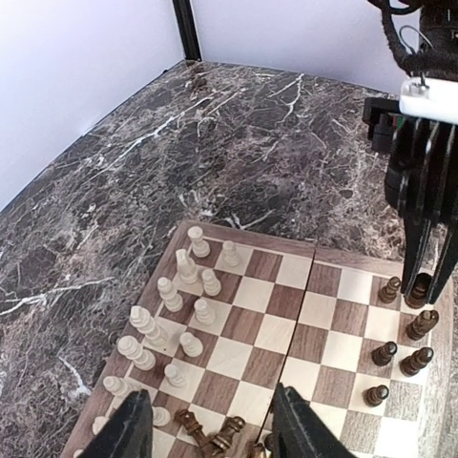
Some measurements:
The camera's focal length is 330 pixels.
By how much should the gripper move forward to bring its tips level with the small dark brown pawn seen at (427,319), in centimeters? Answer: 9.4 centimeters forward.
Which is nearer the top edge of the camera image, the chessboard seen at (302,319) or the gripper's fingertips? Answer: The chessboard seen at (302,319) is nearer the top of the camera image than the gripper's fingertips.
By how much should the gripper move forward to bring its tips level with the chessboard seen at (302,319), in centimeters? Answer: 14.4 centimeters forward.
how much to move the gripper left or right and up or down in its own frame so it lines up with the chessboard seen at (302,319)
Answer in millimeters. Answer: Shift 79 millimeters right and 86 millimeters down.
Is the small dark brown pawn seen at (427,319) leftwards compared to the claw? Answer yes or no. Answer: No.
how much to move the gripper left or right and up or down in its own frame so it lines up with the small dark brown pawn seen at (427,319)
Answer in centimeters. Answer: Move 16.4 centimeters right and 5.5 centimeters down.
